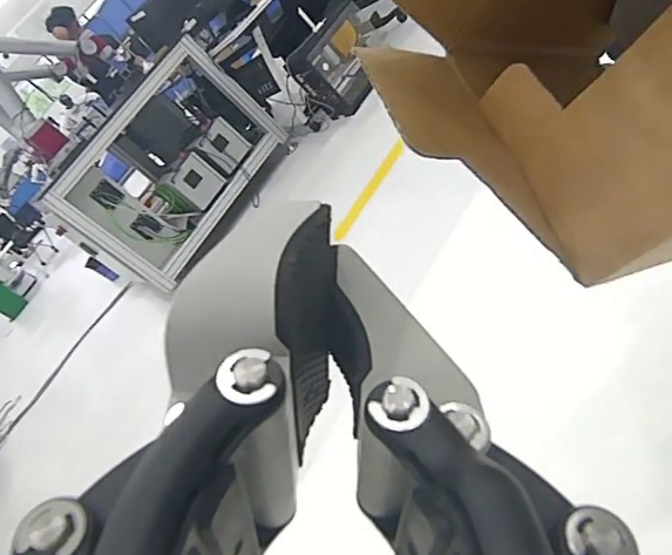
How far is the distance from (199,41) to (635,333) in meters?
3.131

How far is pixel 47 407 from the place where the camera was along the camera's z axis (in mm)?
3543

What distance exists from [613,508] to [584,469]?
3.2 cm

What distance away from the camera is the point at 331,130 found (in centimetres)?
299.5

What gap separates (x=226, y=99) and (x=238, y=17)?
18.47 inches

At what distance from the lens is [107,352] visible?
3.369m

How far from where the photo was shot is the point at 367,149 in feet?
8.341

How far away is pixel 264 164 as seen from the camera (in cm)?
339.7

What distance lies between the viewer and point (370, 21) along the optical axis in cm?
319.0

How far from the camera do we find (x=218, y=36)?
3065 mm

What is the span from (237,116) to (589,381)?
10.152 ft

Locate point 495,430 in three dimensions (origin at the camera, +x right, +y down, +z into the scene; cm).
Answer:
(12.9, 12.3, 46.0)

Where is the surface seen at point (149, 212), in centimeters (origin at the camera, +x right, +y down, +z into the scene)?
(-101.3, -35.0, 300.6)

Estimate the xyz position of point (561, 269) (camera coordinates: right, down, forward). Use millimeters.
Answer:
(203, -7, 507)

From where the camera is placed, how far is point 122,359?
3128 mm

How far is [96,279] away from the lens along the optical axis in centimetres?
472.0
